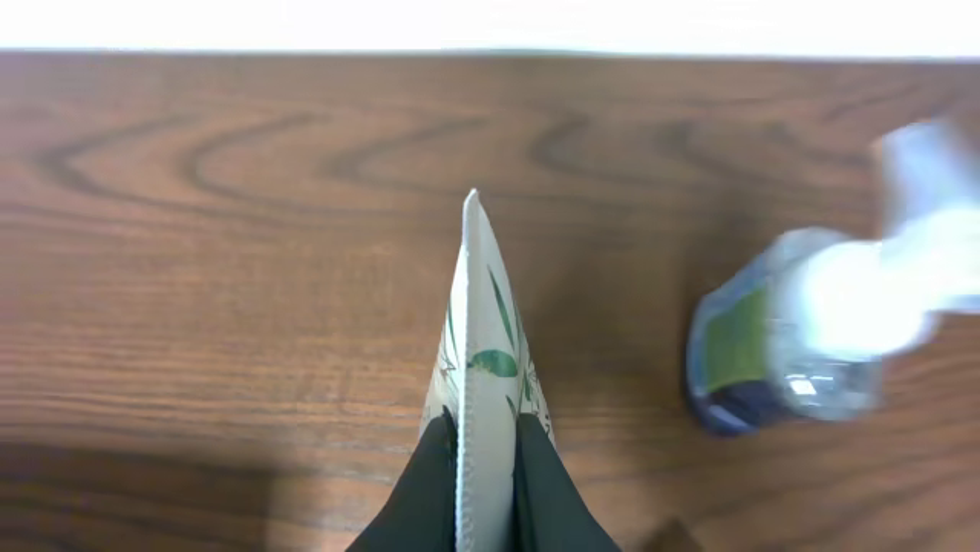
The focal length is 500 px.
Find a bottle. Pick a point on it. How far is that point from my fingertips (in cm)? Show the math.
Where the fingertips would meet: pixel (484, 456), depth ≈ 9.5 cm
Bottle: pixel (835, 301), depth ≈ 16.9 cm
Forward = object depth - fingertip depth = 16.9 - 9.5 = 7.4 cm
Right of the fingertips ≈ 12.0 cm
Down from the fingertips ≈ -2.5 cm
Straight-line distance = sqrt(forward^2 + right^2 + down^2) = sqrt(7.4^2 + 12.0^2 + (-2.5)^2) = 14.3 cm
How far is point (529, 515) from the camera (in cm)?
6.3
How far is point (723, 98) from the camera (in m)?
0.362
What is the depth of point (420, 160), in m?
0.340
